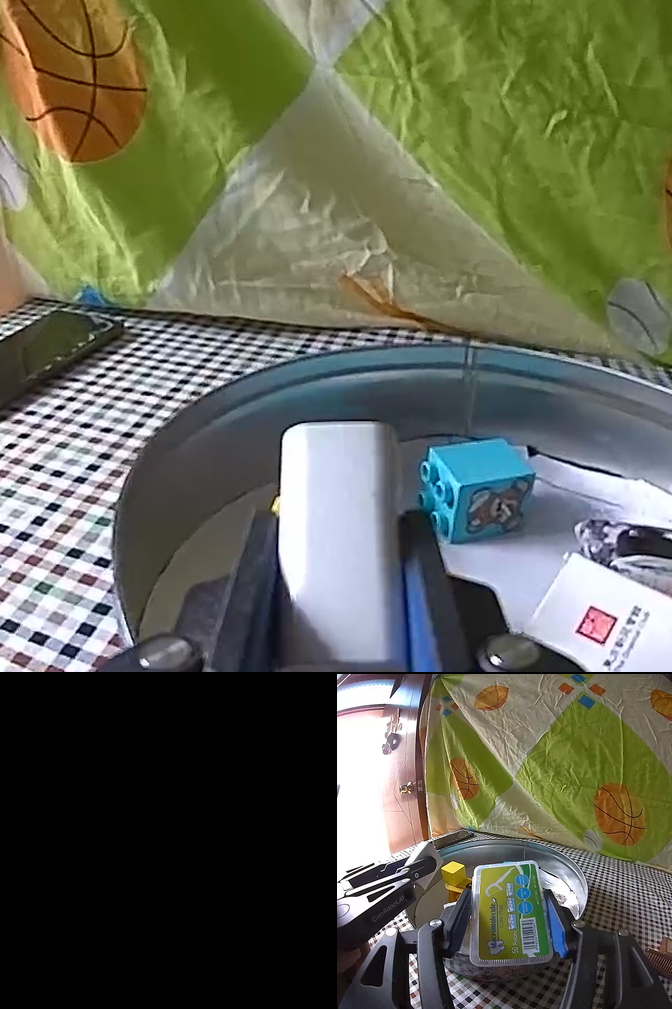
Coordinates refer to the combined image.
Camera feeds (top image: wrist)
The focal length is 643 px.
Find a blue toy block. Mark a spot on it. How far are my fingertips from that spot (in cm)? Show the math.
Where the fingertips would meet: at (338, 535), depth ≈ 13.1 cm
Blue toy block: at (480, 490), depth ≈ 25.9 cm
Ahead = object depth − fingertip depth = 25.9 − 13.1 = 12.8 cm
Right of the fingertips ≈ 5.9 cm
Down from the fingertips ≈ 1.6 cm
Distance = √(ahead² + right² + down²) = √(12.8² + 5.9² + 1.6²) = 14.2 cm
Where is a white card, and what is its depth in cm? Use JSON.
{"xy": [630, 627], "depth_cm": 17.7}
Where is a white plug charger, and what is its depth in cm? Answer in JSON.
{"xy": [338, 553], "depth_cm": 10.2}
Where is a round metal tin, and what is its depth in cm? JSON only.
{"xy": [170, 490], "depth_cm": 23.4}
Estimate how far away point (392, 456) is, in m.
0.117
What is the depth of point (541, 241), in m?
0.439
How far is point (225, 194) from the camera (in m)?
0.451
